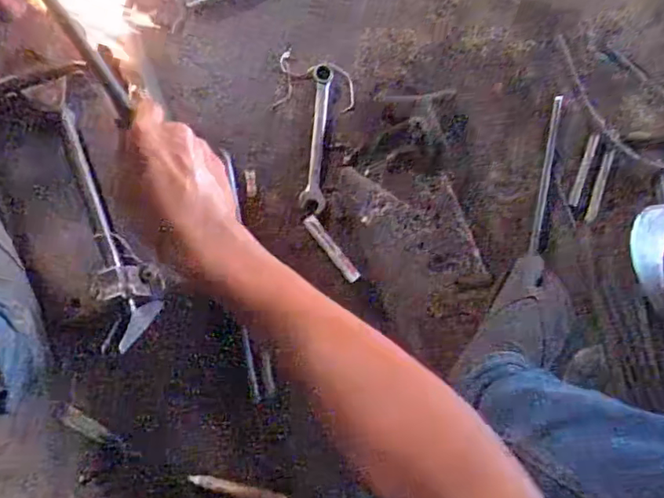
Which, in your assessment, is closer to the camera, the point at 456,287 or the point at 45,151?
the point at 45,151

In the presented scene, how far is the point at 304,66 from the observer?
72.6 centimetres

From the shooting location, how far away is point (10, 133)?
1.876 feet

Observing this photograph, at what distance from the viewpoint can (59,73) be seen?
0.56m

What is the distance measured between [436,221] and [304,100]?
237 mm

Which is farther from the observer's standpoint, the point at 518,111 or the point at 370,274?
the point at 518,111

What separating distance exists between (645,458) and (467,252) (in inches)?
13.63

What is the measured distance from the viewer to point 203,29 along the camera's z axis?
2.362 feet

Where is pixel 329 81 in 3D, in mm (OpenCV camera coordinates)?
(-4, -222, 726)

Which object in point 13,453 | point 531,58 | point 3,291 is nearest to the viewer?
point 3,291

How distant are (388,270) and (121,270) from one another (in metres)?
0.30

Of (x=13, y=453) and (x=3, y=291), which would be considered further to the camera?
(x=13, y=453)

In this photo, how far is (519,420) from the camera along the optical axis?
19.03 inches

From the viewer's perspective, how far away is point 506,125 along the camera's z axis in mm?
753

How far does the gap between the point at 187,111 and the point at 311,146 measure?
16.5 cm

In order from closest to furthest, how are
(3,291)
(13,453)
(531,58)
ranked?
1. (3,291)
2. (13,453)
3. (531,58)

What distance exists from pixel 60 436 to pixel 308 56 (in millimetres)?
562

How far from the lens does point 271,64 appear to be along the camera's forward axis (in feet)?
2.38

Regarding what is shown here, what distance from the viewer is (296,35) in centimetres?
73.1

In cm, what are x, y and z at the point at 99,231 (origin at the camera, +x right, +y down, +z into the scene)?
(-24.0, -1.8, 56.3)

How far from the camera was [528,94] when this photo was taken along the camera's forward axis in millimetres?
735

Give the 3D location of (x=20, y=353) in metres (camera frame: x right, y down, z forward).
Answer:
(-0.294, 0.098, 0.515)

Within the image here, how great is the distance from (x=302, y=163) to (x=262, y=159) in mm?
52
